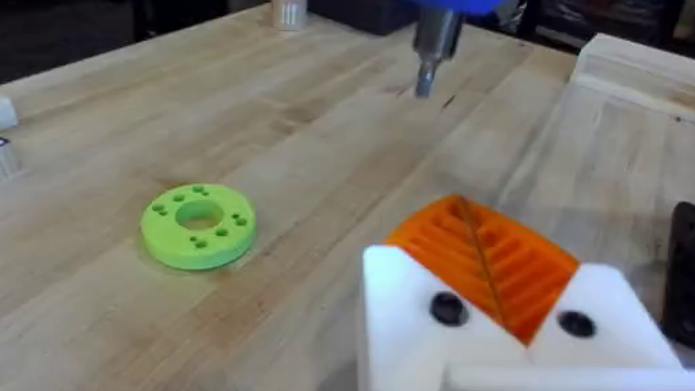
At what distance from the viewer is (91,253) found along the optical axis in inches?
14.65

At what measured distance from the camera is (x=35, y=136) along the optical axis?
0.48 metres

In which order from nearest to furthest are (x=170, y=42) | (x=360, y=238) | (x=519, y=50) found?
(x=360, y=238), (x=170, y=42), (x=519, y=50)

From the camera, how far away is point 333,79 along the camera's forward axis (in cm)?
67.4

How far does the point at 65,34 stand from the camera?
2.47 metres

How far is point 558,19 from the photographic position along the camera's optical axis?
1637 millimetres

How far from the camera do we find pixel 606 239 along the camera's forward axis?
0.47m

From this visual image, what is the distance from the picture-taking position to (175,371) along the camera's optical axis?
0.996ft

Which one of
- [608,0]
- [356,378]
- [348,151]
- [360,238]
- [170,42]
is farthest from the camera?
[608,0]

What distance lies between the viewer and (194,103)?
57.3 cm

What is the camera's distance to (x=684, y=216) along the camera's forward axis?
48.7cm

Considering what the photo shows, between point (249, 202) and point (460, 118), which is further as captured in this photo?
point (460, 118)

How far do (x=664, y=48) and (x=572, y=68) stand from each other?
935mm

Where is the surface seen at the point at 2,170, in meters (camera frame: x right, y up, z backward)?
(-0.301, 0.022, -0.424)

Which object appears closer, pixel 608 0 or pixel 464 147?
pixel 464 147

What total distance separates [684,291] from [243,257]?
353 mm

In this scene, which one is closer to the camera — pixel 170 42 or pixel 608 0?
pixel 170 42

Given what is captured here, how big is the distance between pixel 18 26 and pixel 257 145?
8.762 ft

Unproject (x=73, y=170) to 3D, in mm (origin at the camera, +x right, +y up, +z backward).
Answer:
(-252, 23, -450)

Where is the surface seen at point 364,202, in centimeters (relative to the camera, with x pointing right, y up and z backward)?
(1.6, -0.7, -46.5)

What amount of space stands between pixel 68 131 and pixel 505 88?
56.9cm

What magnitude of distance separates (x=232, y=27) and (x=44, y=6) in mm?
2651

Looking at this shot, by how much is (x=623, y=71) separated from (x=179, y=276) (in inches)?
27.24
